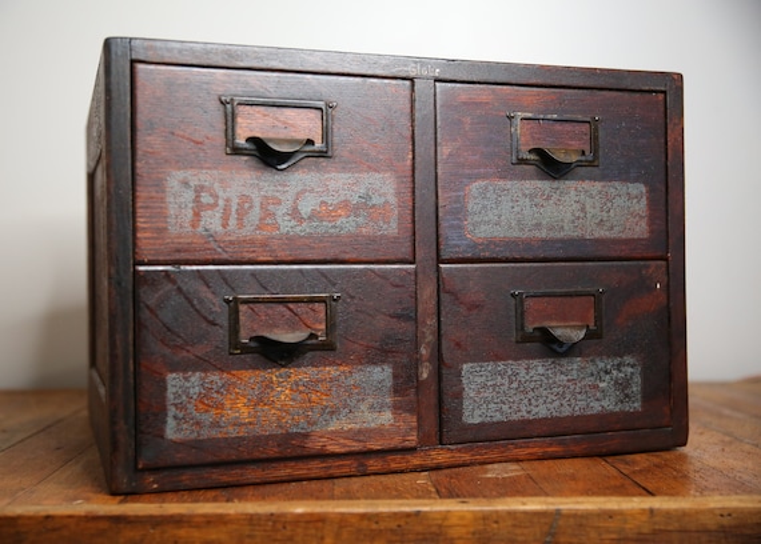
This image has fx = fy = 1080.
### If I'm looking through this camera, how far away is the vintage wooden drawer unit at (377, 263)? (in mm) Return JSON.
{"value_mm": 618}

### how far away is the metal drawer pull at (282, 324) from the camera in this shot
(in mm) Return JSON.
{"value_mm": 602}

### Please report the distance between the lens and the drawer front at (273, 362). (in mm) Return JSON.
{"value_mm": 601}

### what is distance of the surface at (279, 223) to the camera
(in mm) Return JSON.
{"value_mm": 601}

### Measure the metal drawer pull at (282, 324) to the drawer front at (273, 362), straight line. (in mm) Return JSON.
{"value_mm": 21}

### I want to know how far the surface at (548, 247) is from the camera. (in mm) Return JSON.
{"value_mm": 644}

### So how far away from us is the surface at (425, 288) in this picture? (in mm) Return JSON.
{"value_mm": 625}

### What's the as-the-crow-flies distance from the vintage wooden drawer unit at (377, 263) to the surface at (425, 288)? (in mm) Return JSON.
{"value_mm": 32}

